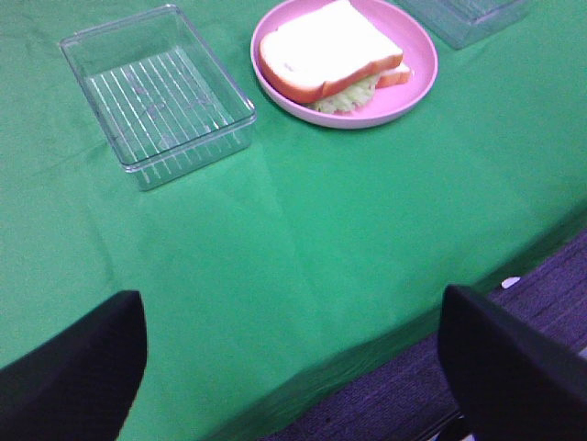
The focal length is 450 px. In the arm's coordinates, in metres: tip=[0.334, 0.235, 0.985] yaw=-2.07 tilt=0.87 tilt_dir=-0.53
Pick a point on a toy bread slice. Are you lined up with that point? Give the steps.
Toy bread slice: at (398, 75)
Spot straight below the gripper: (269, 408)
Error right in the picture ≈ 0.135 m
Error up in the picture ≈ 0.342 m
Picture right, in the arm's axes = (cos(yaw), sin(yaw)) = (cos(-2.07), sin(-2.07)) = (-0.479, -0.878)
Picture up, in the arm's axes = (-sin(yaw), cos(yaw)) = (0.878, -0.479)
Move = error right × picture right + error up × picture up = 0.135 × (-0.479, -0.878) + 0.342 × (0.878, -0.479) = (0.236, -0.282) m
Goal = tip + move = (0.334, 0.235) + (0.236, -0.282) = (0.570, -0.047) m
Distance to move = √(0.236² + (-0.282)²) = 0.368 m
Lined up (within 0.02 m)? 0.368 ≥ 0.02, so no
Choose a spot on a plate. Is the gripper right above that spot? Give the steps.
Plate: at (392, 101)
Spot straight below the gripper: (269, 408)
Error right in the picture ≈ 0.127 m
Error up in the picture ≈ 0.314 m
Picture right, in the arm's axes = (cos(yaw), sin(yaw)) = (cos(-2.07), sin(-2.07)) = (-0.479, -0.878)
Picture up, in the arm's axes = (-sin(yaw), cos(yaw)) = (0.878, -0.479)
Move = error right × picture right + error up × picture up = 0.127 × (-0.479, -0.878) + 0.314 × (0.878, -0.479) = (0.215, -0.262) m
Goal = tip + move = (0.334, 0.235) + (0.215, -0.262) = (0.549, -0.027) m
Distance to move = √(0.215² + (-0.262)²) = 0.339 m
Lined up (within 0.02 m)? 0.339 ≥ 0.02, so no
